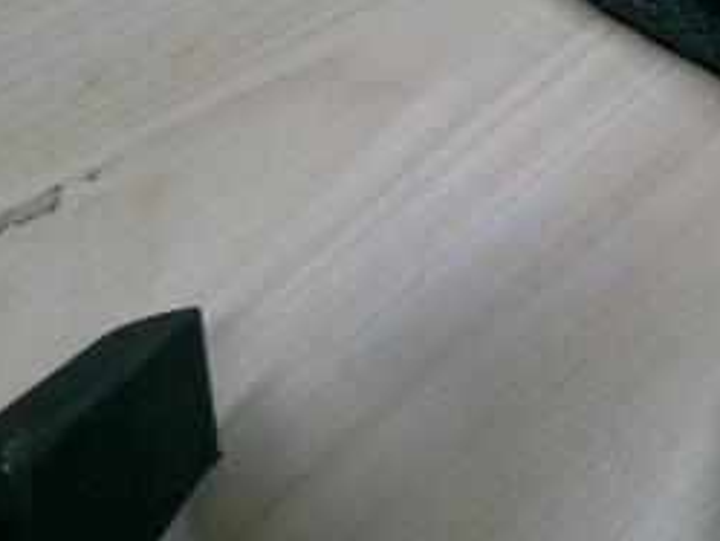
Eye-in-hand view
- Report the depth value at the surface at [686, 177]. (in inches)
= 4.4
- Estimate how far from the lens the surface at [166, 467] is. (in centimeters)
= 7.7
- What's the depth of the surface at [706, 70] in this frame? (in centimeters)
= 12.3
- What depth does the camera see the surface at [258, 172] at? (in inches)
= 4.9
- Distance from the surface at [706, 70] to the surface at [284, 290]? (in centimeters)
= 9.8
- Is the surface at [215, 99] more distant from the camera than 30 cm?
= no
